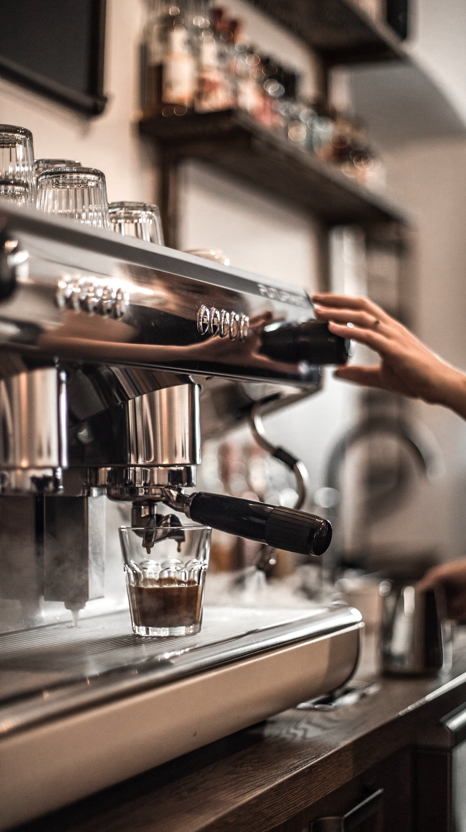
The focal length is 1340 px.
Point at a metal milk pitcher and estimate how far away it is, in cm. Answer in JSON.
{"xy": [414, 630], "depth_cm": 141.3}
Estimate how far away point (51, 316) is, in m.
0.951
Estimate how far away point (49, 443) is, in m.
0.958
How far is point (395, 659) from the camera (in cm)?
139.8
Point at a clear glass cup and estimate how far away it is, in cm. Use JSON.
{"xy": [166, 578], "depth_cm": 110.3}
